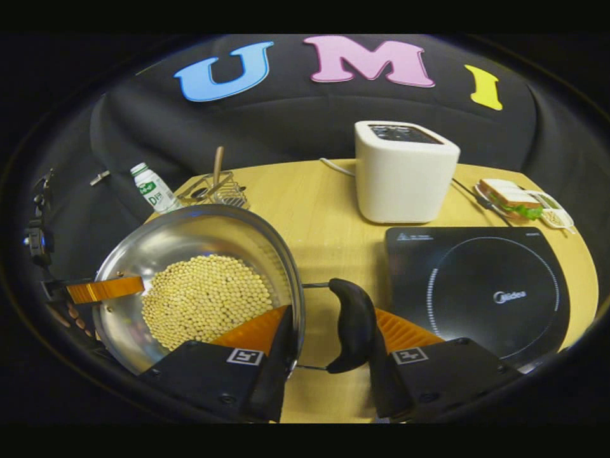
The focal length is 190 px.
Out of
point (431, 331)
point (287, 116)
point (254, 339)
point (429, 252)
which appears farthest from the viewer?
point (287, 116)

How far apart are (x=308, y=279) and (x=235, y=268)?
93mm

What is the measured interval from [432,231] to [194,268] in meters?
0.301

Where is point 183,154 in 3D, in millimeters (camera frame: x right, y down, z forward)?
(-527, -368, 612)

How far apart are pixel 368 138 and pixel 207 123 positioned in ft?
2.241

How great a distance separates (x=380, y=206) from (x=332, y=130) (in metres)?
0.483

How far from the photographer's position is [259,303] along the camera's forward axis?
6.93 inches

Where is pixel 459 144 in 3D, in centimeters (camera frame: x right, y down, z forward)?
(55.8, -38.7, 45.2)

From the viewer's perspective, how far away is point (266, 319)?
0.372 feet

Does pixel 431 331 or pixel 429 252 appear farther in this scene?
pixel 429 252

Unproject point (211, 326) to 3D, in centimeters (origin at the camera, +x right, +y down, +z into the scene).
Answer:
(-10.3, 11.2, 15.8)

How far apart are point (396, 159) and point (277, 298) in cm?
21.2

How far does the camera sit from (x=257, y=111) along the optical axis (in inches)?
21.25

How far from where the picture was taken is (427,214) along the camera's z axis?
24.3 cm

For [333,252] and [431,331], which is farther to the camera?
[333,252]

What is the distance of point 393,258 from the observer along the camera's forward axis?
0.589 feet

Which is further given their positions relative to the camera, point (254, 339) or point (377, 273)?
point (377, 273)

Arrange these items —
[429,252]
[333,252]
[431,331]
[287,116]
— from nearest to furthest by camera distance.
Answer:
[431,331] → [429,252] → [333,252] → [287,116]

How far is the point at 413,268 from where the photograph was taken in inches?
6.48

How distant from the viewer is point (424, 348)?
5.6cm

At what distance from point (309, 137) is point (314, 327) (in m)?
0.664

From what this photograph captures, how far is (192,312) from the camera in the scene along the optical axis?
0.169m

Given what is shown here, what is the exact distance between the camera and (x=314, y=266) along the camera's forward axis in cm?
25.1
